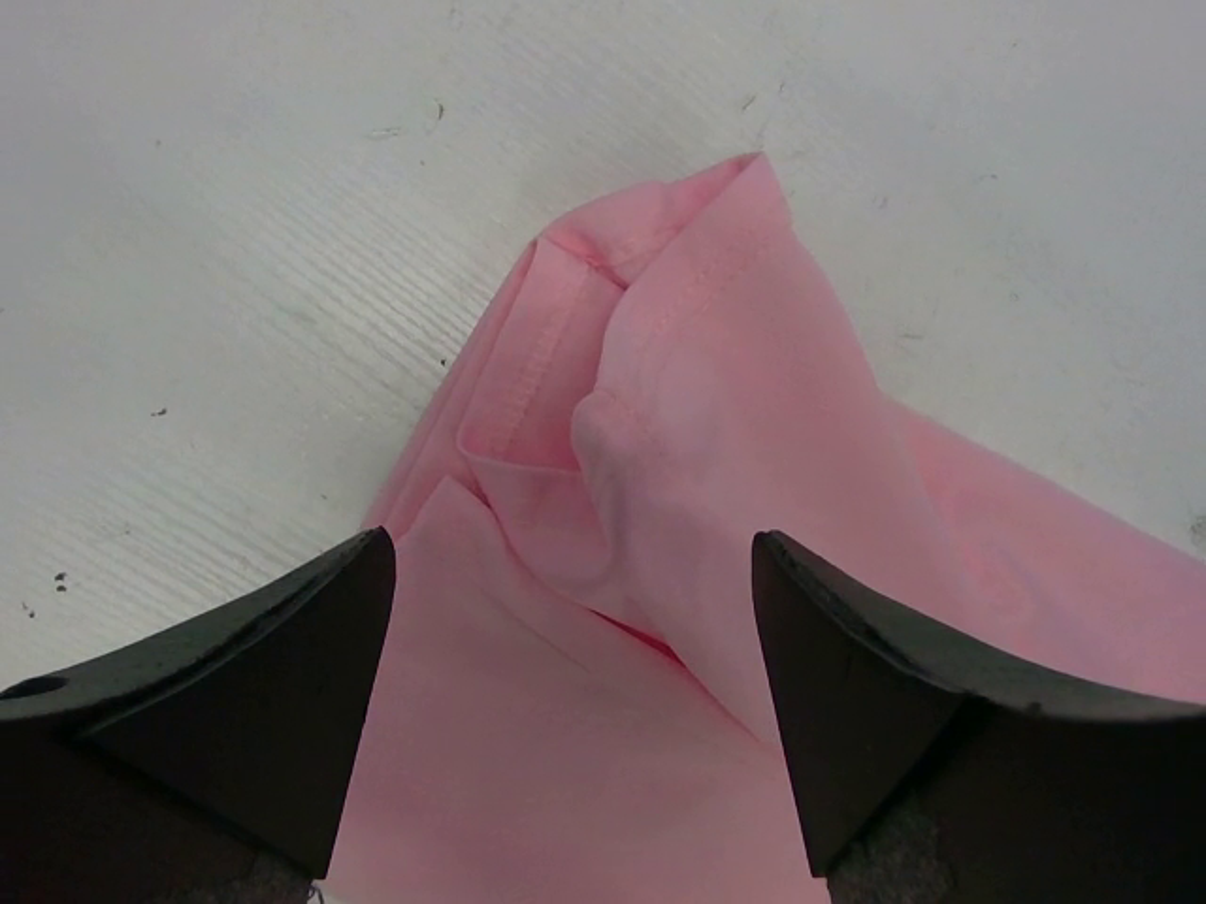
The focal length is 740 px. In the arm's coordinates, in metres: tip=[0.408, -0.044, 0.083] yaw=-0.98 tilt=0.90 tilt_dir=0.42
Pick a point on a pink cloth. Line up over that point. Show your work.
Pink cloth: at (660, 396)
Going straight down, the gripper lands at: (541, 520)
Error right in the picture ≈ 0.033 m
Error up in the picture ≈ 0.035 m
Picture right, in the arm's axes = (cos(yaw), sin(yaw)) = (cos(-0.98), sin(-0.98)) = (0.557, -0.830)
Picture up, in the arm's axes = (-sin(yaw), cos(yaw)) = (0.830, 0.557)
Move = error right * picture right + error up * picture up = 0.033 * (0.557, -0.830) + 0.035 * (0.830, 0.557) = (0.047, -0.008) m
New position = tip + move = (0.408, -0.044) + (0.047, -0.008) = (0.455, -0.052) m
Distance to move = sqrt(0.047^2 + (-0.008)^2) = 0.048 m
Already lined up (within 0.02 m)? 0.048 >= 0.02, so no
